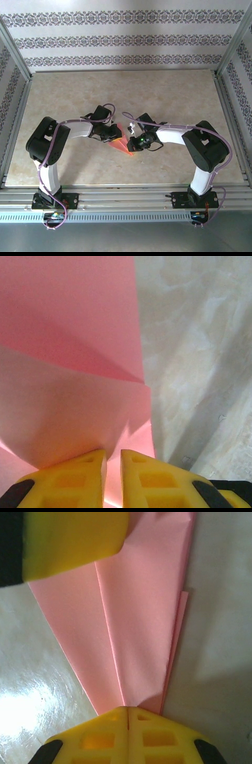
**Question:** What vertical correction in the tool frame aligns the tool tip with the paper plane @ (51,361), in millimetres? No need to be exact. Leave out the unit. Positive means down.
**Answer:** -50

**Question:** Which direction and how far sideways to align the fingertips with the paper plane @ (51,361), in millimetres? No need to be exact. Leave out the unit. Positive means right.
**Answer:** -19

